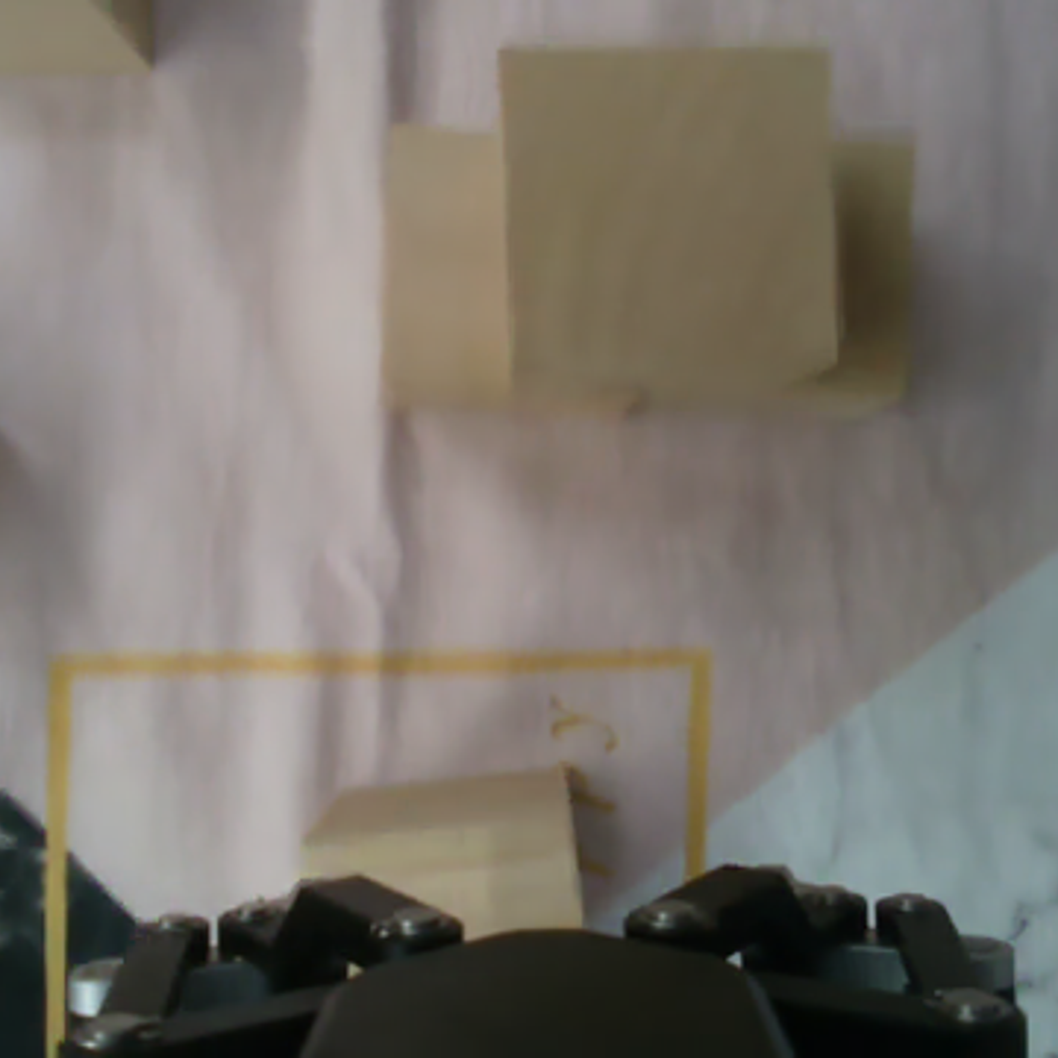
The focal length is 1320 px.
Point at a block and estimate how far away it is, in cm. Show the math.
Position in the image: (462, 841)
Edge pixels: (313, 875), (573, 847)
Apparent size = √((573 − 313)² + (875 − 847)²) = 262 px
Physical size ≈ 5.8 cm
Distance from the camera = focal length × physical size ÷ apparent size = 1320 × 5.8 ÷ 262 = 29.2 cm
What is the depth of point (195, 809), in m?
0.35
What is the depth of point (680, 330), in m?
0.23
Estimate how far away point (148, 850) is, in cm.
34.7
